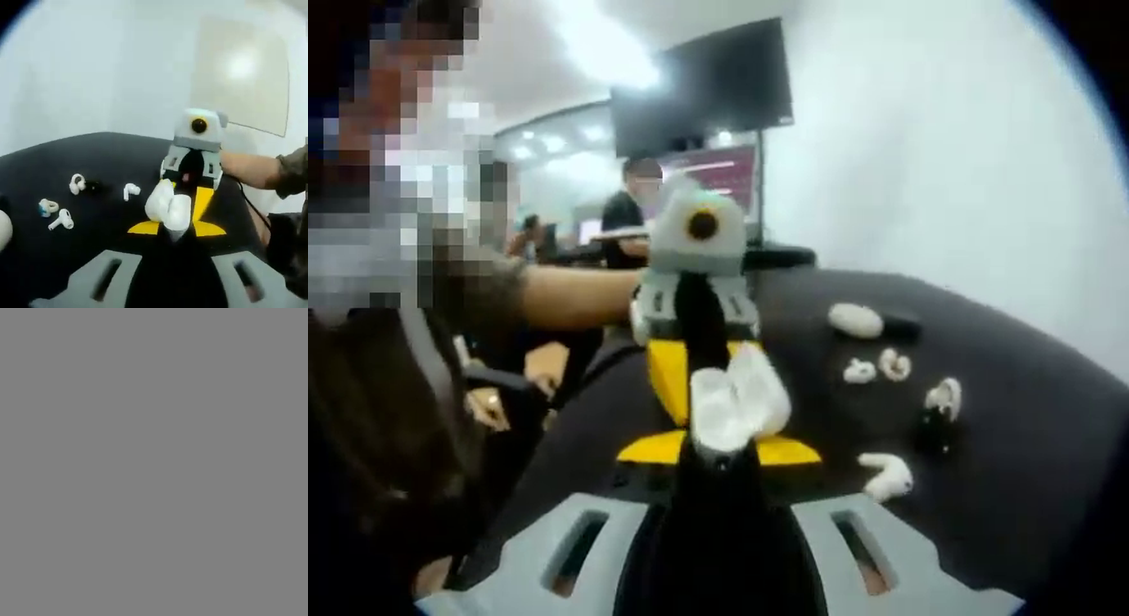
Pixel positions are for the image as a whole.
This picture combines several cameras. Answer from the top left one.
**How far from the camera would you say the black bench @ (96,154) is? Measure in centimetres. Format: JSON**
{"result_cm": 35.5}

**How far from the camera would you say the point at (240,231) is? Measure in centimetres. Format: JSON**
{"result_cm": 11.1}

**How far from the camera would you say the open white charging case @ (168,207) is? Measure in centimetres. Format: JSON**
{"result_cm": 11.3}

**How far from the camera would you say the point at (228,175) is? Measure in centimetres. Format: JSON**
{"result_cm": 27.6}

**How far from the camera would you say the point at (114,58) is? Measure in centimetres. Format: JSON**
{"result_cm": 68.9}

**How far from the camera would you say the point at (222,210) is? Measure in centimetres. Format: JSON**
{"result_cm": 15.3}

